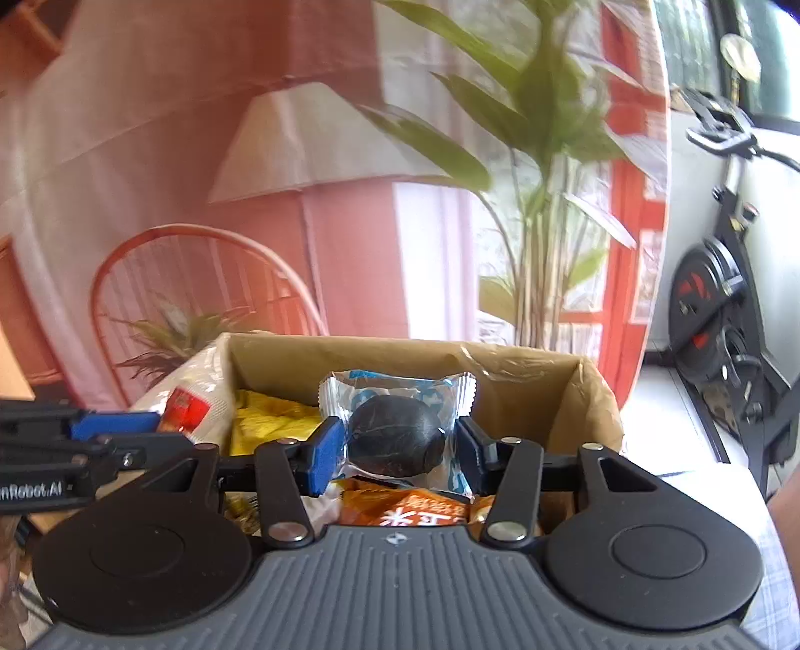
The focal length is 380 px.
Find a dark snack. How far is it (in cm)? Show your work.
Position in the image: (395, 436)
Opposite edges: (390, 476), (403, 397)
Size in pixels = √((403 - 390)² + (476 - 397)²) = 80 px
Physical size ≈ 3.0 cm
Depth = focal length × physical size / size in pixels = 380 × 3.0 / 80 = 14.2 cm
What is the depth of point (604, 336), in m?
0.49
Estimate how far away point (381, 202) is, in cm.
40.9
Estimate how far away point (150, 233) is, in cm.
40.5
